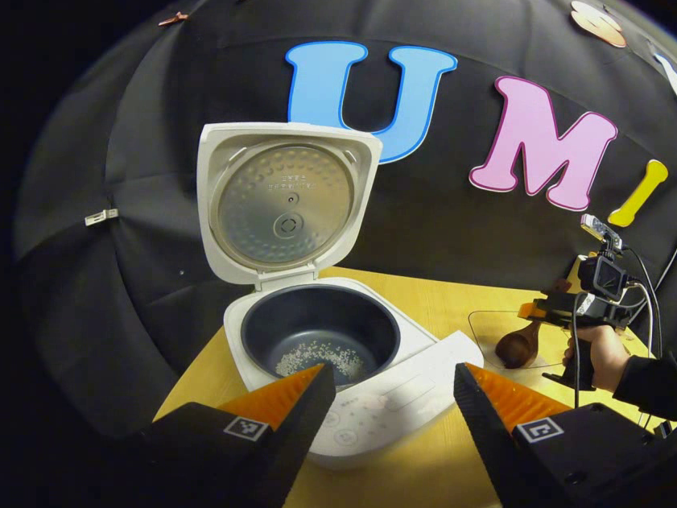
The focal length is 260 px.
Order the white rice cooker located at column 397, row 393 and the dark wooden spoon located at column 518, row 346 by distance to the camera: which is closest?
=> the white rice cooker
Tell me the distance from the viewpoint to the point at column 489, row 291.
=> 0.662 m
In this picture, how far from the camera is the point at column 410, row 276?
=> 0.696 m
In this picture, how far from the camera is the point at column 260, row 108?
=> 0.454 m
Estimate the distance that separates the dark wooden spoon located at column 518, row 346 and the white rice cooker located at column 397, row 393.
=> 0.333 m
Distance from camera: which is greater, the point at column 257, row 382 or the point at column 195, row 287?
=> the point at column 195, row 287
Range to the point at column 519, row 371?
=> 0.368 m
